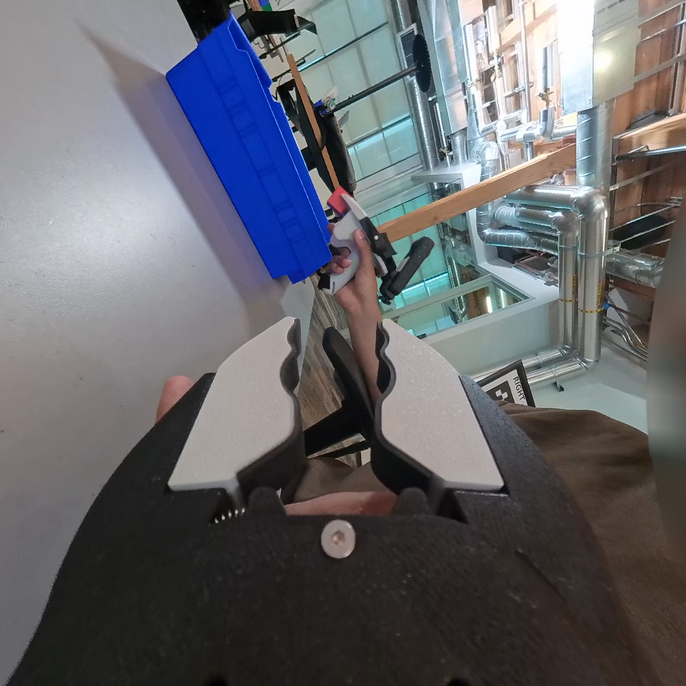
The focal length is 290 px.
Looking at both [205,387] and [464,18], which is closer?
[205,387]

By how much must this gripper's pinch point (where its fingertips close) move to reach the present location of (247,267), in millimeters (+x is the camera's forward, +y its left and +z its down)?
(230, 123, -89)

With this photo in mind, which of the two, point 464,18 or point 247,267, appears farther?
point 464,18

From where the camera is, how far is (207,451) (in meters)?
0.069

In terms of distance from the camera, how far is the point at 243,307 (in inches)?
12.76

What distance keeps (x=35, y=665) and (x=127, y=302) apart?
179 millimetres

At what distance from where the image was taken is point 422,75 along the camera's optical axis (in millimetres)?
2648

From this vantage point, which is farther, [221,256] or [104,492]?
[221,256]

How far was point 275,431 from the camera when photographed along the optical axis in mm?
73

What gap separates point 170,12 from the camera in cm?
43.5

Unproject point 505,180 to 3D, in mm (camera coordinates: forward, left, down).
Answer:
(2656, -1499, -1495)

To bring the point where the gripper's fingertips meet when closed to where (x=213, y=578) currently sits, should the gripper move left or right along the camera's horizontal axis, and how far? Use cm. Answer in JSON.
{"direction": "left", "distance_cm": 1.9}

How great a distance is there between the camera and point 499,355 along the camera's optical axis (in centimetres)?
331.3

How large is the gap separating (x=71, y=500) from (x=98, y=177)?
196mm

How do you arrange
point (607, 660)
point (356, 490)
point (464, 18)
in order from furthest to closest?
point (464, 18), point (356, 490), point (607, 660)

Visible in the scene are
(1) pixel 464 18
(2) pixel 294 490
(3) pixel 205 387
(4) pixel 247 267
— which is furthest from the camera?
(1) pixel 464 18

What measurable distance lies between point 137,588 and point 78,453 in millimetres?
117

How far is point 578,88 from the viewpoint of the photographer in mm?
2026

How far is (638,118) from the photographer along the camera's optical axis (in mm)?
2425

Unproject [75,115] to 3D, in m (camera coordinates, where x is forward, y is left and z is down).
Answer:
(0.191, 0.177, -0.151)

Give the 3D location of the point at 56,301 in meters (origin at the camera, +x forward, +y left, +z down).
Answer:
(0.139, 0.139, -0.020)

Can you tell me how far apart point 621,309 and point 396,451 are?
3.551m

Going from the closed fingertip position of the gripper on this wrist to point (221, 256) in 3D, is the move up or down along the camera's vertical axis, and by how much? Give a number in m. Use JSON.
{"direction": "up", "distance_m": 0.086}

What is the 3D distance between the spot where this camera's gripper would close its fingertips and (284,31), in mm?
3718

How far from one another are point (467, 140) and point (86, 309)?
5485 mm

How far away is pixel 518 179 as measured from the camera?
265.6 cm

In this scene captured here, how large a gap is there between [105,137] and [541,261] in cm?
445.3
